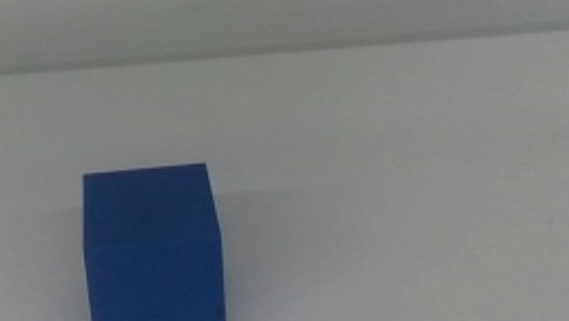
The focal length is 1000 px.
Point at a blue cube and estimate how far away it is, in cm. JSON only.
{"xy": [156, 260], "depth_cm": 35.4}
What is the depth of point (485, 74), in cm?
55.7
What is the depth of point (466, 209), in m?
0.447
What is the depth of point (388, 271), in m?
0.411
